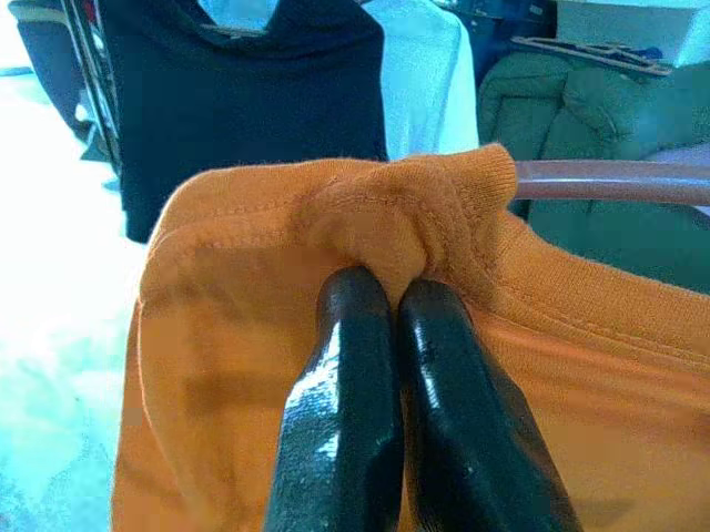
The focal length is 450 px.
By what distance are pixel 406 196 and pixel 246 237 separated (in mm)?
39

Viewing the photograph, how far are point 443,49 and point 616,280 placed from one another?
1.960 ft

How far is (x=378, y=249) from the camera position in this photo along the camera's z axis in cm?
8.8

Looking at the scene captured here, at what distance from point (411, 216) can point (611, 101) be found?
0.989m

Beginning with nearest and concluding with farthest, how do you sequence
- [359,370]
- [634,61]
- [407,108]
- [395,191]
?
[359,370] < [395,191] < [407,108] < [634,61]

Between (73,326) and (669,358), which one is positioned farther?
(73,326)

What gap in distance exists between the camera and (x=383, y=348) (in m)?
0.069

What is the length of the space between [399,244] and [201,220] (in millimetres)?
48

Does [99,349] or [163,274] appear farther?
[99,349]

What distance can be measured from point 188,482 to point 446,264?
3.62 inches

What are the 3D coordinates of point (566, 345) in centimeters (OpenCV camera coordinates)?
(4.5, 1.8, 9.9)

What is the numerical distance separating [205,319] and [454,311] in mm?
65

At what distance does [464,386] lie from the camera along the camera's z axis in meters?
0.063

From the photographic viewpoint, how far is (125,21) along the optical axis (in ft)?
1.895

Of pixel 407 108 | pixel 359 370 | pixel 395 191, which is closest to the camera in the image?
pixel 359 370

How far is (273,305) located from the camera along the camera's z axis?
109 mm

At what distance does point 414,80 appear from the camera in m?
0.630

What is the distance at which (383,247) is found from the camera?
3.45 inches

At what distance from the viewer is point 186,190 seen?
0.349 ft

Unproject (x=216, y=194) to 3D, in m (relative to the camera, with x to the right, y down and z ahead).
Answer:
(-0.034, -0.016, 0.105)

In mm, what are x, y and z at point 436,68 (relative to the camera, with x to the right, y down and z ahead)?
(106, -271, 622)

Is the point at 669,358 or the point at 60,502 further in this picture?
the point at 60,502

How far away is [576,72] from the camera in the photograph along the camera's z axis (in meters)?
0.958
